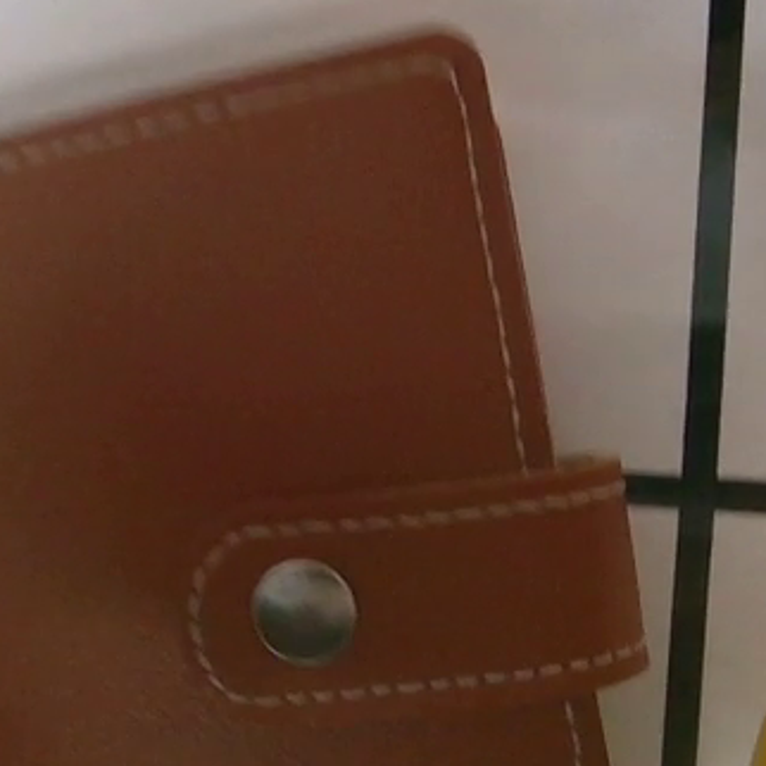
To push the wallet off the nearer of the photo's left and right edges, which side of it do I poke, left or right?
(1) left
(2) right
2
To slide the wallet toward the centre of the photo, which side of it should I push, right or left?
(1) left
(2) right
1
